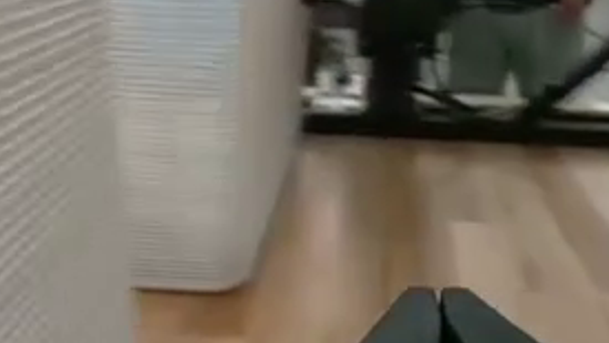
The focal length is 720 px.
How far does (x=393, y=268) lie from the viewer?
19.22 inches

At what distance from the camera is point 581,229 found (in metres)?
0.56

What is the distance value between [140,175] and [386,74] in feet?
1.20

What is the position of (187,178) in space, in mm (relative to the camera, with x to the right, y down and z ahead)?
(-68, 4, 433)

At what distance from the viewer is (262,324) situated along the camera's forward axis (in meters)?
0.43

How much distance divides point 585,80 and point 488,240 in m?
0.29

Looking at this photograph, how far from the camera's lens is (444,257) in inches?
19.95

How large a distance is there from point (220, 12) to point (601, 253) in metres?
0.33

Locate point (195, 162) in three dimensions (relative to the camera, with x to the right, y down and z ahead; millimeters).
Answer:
(-62, -5, 430)

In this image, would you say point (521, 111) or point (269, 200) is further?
point (521, 111)

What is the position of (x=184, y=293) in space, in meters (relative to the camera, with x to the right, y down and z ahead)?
(-0.074, 0.077, 0.459)

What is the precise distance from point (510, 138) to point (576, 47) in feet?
0.38

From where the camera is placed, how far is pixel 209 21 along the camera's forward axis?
0.40 meters

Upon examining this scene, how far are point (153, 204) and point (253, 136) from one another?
72 mm

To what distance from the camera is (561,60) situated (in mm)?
718

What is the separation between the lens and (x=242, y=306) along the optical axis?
44.5 centimetres

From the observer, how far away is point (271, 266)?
19.33 inches

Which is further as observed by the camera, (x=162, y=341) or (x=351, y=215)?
(x=351, y=215)

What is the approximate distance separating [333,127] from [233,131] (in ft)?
1.18

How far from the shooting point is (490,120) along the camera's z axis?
754 mm
